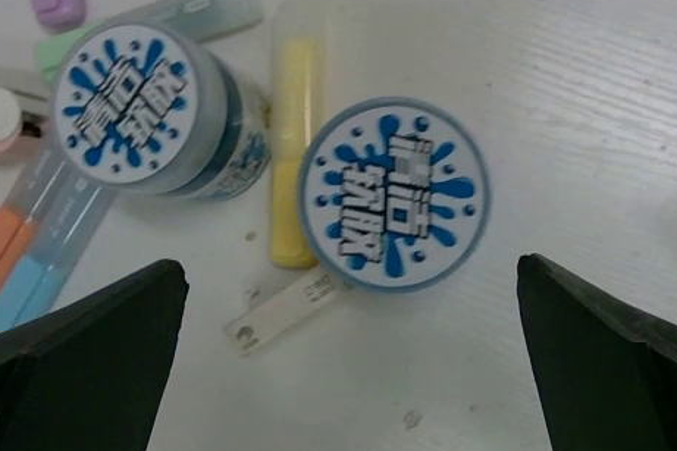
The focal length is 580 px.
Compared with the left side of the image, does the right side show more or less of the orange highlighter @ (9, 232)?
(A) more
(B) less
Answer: B
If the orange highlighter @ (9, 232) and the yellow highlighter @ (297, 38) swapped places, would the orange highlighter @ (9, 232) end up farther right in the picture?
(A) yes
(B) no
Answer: A
